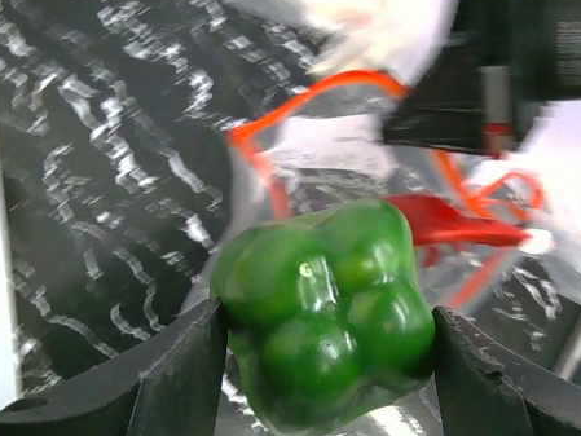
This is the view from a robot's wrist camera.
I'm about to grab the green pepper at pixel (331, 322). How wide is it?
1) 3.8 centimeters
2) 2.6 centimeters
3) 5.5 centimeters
3
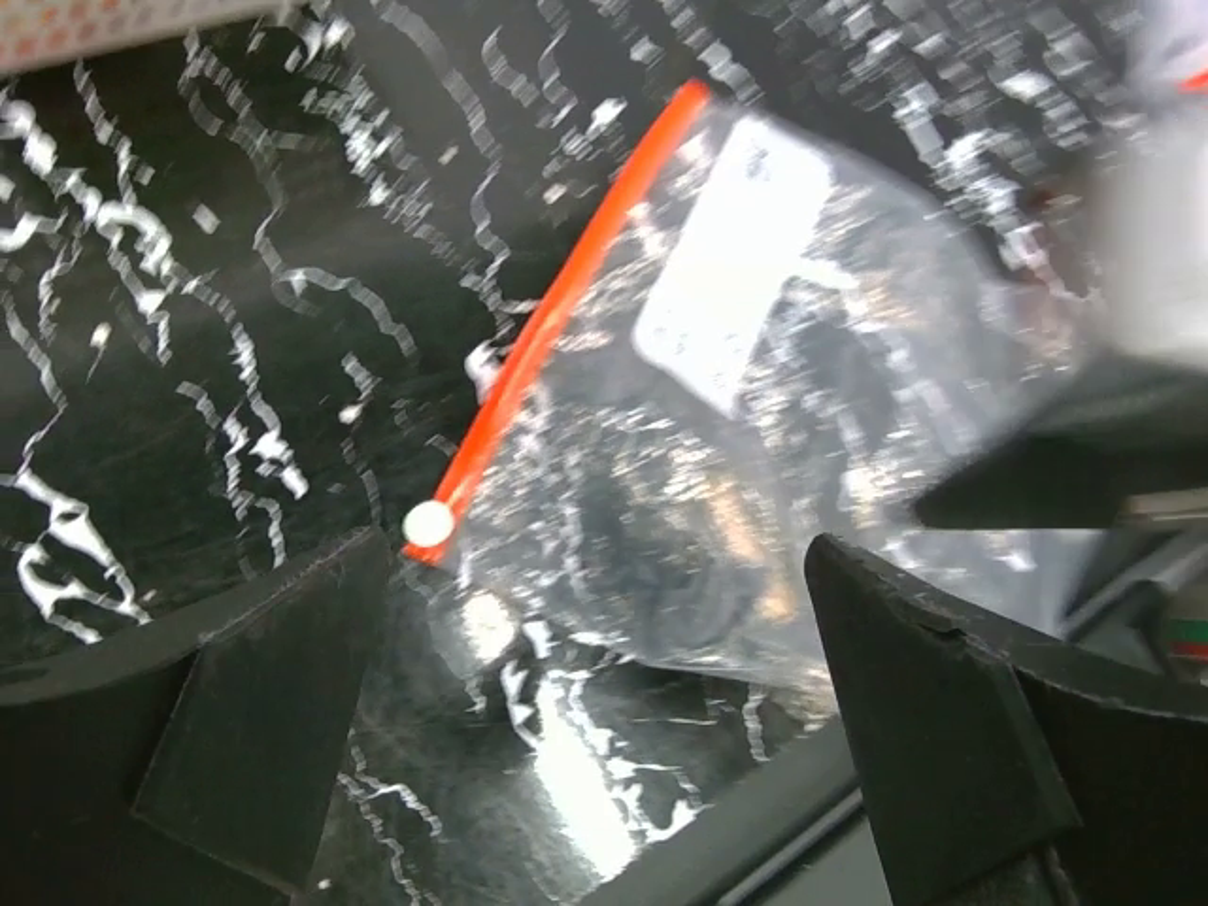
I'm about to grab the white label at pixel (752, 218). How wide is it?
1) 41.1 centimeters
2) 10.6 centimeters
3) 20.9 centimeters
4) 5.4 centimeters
4
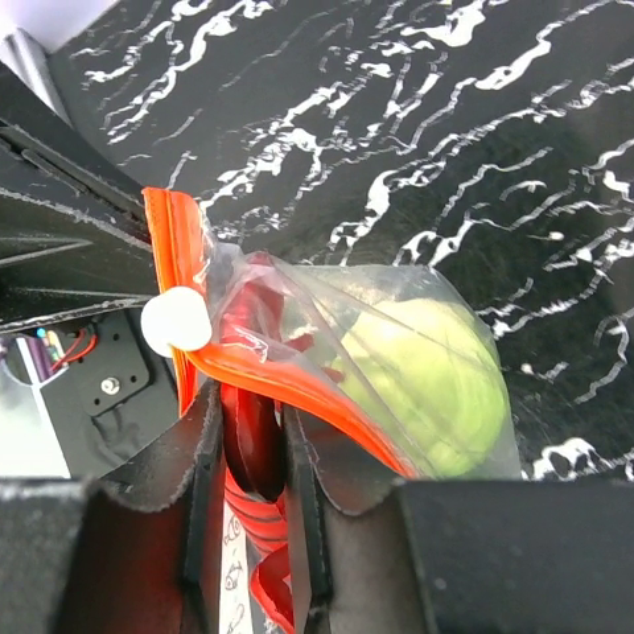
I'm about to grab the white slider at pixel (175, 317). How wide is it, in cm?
1.6 centimeters
